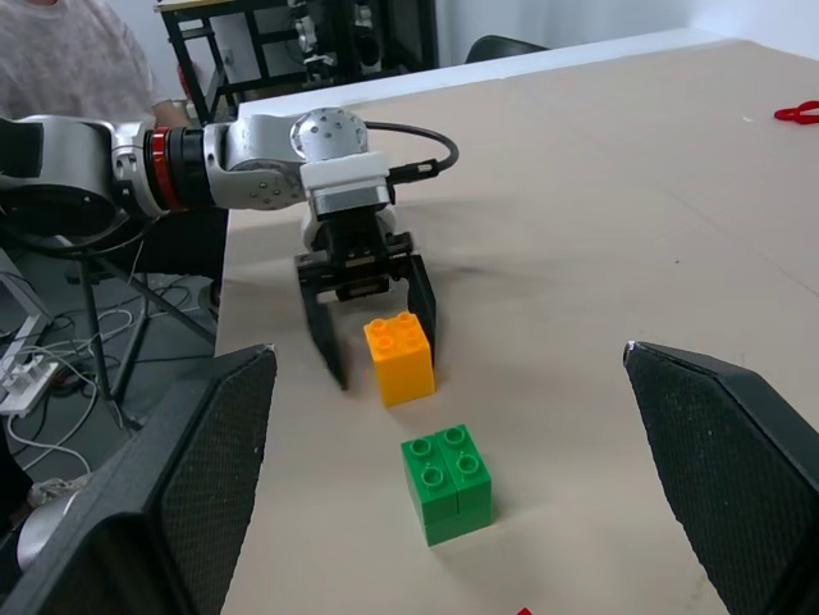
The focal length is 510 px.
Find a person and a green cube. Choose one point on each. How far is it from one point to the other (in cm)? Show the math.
Person: pixel (77, 53), depth ≈ 93.1 cm
Green cube: pixel (447, 484), depth ≈ 20.0 cm
Gap in the image plane ≈ 82.8 cm
Depth gap = 93.1 - 20.0 = 73.1 cm
Straight-line distance = sqrt(gap in the image plane^2 + depth gap^2) = sqrt(82.8^2 + 73.1^2) = 110.5 cm
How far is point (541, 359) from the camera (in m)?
0.294
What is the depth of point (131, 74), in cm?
102.4
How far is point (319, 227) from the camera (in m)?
0.321
